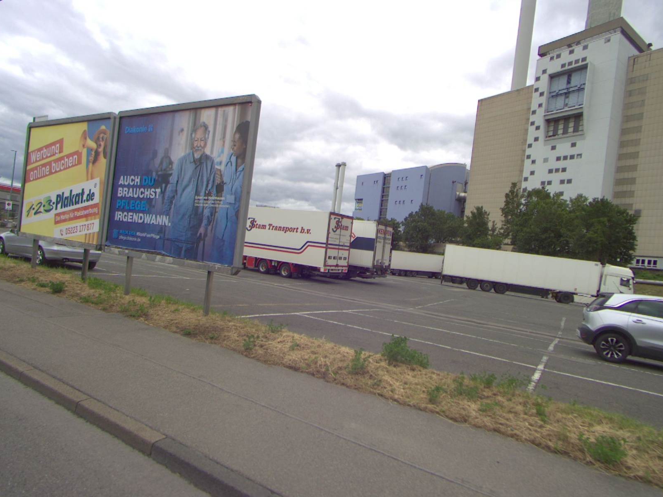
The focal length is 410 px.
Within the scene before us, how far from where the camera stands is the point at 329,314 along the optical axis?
35.9ft

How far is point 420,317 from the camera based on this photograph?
46.0 feet

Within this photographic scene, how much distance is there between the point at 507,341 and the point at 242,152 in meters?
7.96

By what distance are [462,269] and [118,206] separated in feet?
119

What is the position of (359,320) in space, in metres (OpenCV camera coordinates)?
(0.74, 1.81, 10.64)

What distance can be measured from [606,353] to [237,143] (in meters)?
9.06

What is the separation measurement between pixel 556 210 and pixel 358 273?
5613 cm

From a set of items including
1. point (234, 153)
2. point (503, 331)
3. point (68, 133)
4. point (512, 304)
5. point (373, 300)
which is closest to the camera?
point (234, 153)

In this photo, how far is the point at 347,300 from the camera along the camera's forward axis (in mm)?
17286

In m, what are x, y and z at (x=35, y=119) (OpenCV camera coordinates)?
(-7.33, -3.06, 10.24)

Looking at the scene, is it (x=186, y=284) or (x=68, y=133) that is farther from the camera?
(x=186, y=284)

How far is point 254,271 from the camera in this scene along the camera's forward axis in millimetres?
26441

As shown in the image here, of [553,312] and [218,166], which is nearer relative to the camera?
[218,166]

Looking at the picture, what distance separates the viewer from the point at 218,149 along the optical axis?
6.85 m

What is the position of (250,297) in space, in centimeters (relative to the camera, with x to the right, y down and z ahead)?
(-251, 145, 1260)

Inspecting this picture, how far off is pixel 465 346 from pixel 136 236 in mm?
6880

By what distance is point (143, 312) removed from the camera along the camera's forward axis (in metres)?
6.90

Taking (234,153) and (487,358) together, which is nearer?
(234,153)

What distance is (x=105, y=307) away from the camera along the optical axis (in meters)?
7.13

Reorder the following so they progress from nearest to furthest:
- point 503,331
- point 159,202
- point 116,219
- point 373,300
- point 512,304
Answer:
1. point 159,202
2. point 116,219
3. point 503,331
4. point 373,300
5. point 512,304

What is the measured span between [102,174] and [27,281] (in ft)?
9.01

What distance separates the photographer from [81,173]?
29.4 ft

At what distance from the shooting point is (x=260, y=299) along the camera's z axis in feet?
40.5
